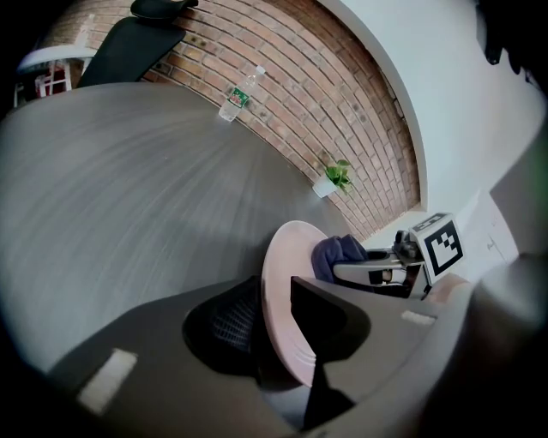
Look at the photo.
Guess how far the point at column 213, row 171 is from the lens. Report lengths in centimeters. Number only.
19.5
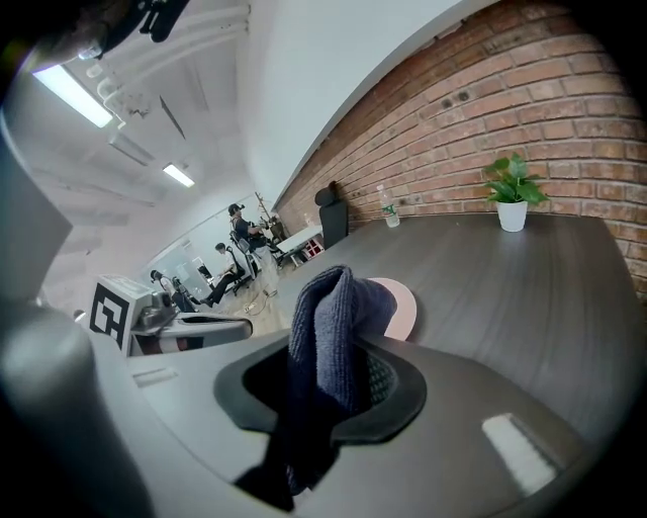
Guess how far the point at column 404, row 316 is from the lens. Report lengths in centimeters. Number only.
28.6
